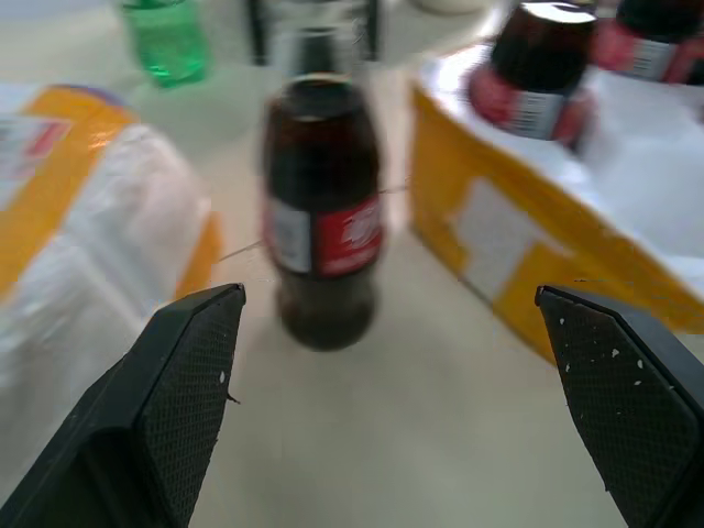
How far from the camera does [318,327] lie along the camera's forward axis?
22.8 cm

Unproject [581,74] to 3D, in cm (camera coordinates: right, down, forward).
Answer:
(9.6, -8.0, 17.9)

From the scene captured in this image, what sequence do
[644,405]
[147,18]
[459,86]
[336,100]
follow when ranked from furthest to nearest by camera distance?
[147,18] > [459,86] > [336,100] > [644,405]

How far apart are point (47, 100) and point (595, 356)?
241 millimetres

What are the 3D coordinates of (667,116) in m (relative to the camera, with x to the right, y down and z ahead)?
(0.157, -0.074, 0.212)

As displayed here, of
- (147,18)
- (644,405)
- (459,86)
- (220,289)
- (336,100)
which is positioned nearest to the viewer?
(644,405)

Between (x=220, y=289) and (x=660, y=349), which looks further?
(x=220, y=289)

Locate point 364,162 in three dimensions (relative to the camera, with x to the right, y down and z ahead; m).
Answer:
(0.005, -0.038, 0.159)

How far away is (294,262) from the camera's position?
0.183 metres

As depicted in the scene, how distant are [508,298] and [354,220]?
112 mm

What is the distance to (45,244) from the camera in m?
0.164

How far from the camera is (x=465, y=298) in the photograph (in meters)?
0.269

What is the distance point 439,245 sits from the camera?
26.9 cm

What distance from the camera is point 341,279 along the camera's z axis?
0.192 metres

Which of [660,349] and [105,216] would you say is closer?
[660,349]

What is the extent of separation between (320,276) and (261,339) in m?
0.087

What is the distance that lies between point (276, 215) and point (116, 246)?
0.257 feet

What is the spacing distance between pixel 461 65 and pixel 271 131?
11.6 cm

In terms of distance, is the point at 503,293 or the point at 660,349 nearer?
the point at 660,349

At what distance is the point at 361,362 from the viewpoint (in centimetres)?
24.4

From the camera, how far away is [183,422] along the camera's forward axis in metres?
0.068

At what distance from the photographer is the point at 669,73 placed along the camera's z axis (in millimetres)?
224

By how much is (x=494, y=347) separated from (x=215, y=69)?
14.74 inches
